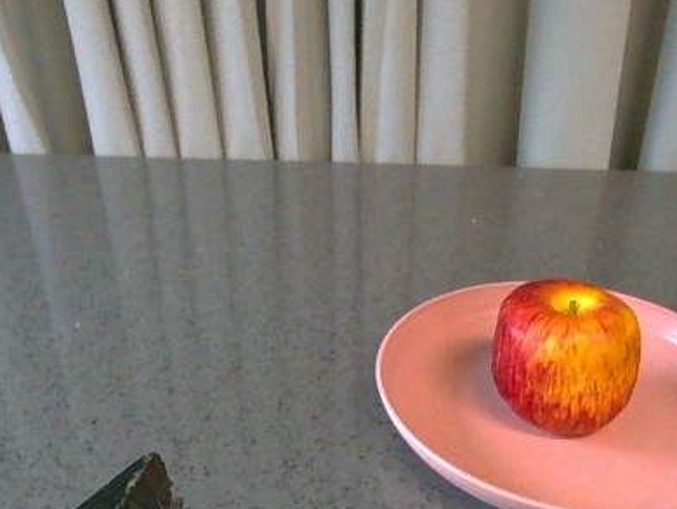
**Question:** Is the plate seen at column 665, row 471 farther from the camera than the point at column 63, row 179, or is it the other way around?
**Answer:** the point at column 63, row 179

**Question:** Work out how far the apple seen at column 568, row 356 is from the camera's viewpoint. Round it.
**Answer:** approx. 30 cm

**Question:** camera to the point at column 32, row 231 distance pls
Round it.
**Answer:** approx. 59 cm

